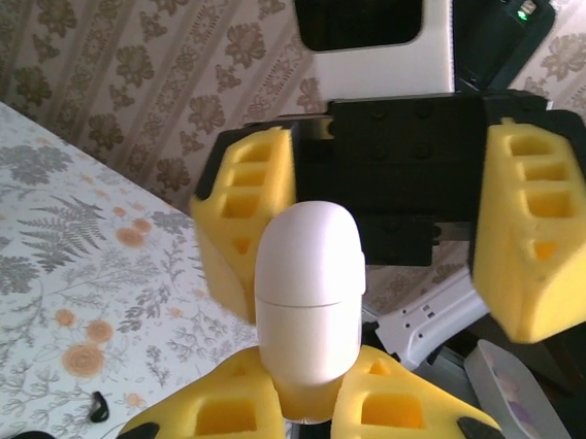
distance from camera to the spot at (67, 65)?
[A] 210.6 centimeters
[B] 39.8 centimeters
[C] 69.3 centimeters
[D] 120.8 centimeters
[C]
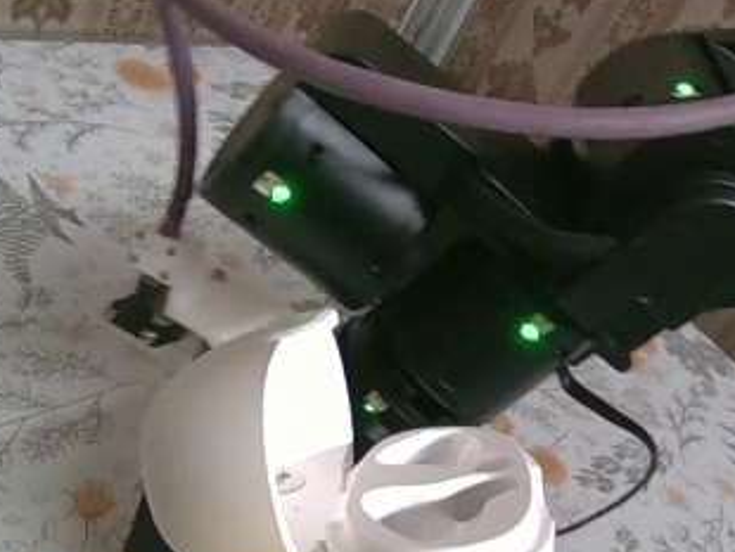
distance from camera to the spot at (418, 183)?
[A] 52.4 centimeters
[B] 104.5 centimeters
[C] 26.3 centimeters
[C]
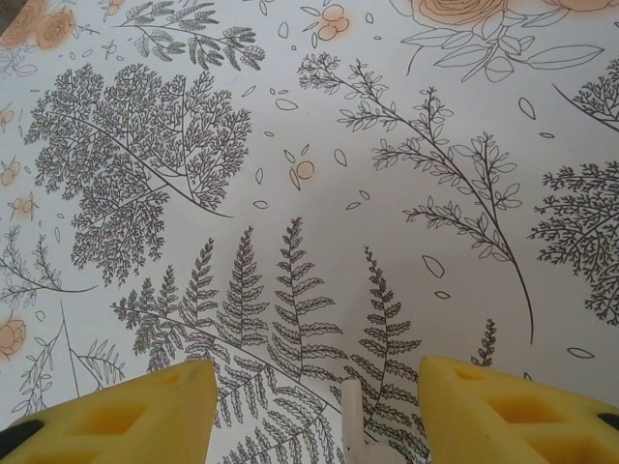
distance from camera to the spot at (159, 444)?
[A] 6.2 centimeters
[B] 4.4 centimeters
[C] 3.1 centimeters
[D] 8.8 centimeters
[A]
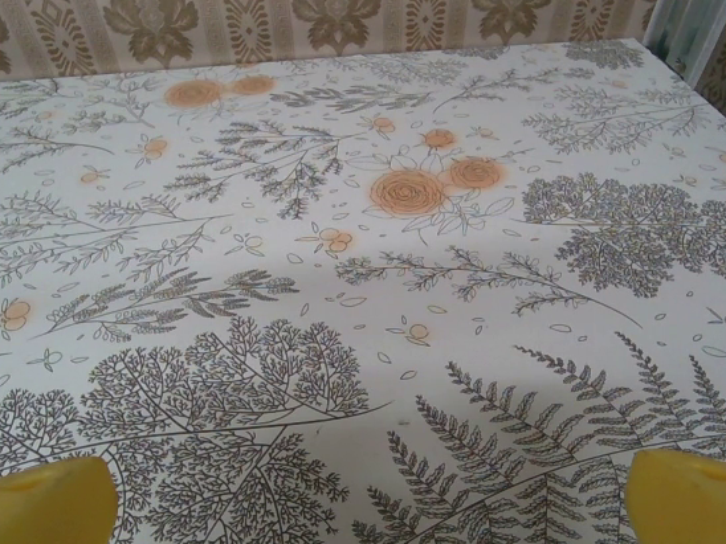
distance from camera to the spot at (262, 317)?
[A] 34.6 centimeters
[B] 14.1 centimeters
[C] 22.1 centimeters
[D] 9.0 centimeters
[C]
